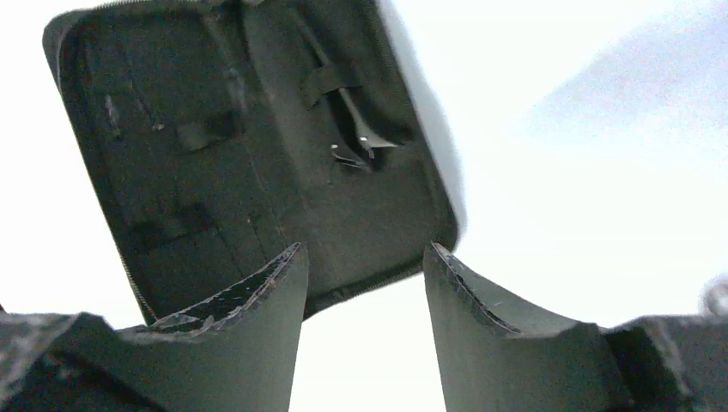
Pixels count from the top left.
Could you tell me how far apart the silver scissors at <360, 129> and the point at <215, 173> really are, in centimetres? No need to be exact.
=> 9cm.
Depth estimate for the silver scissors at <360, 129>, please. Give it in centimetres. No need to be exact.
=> 22cm.
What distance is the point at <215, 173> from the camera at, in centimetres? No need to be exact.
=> 23cm.
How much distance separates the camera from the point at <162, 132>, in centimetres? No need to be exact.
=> 22cm.
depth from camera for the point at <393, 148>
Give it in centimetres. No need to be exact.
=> 23cm.
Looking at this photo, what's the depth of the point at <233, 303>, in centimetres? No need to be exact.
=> 8cm.
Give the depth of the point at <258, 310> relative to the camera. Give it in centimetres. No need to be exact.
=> 8cm.
